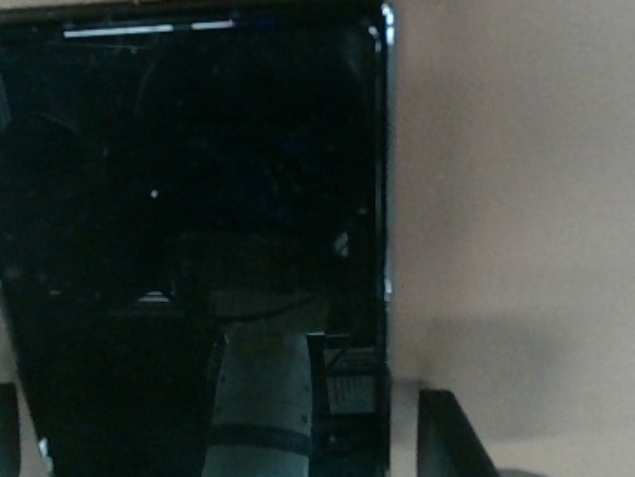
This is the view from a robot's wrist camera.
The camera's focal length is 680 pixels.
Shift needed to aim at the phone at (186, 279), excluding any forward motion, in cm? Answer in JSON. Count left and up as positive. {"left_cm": 0.4, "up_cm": 4.3}
